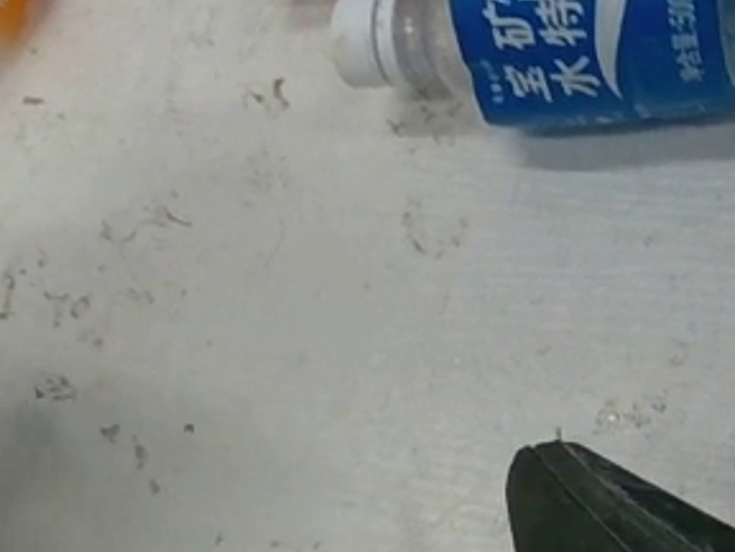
At what distance from the camera does the surface at (353, 62) appear? (in cm) Just the number. -> 34.7
Find the depth of the blue label at pixel (629, 6). (in cm) Just the number. -> 29.3
I'd like to know which is nearer the camera: the surface at (488, 108) or the surface at (185, 228). -> surface at (488, 108)
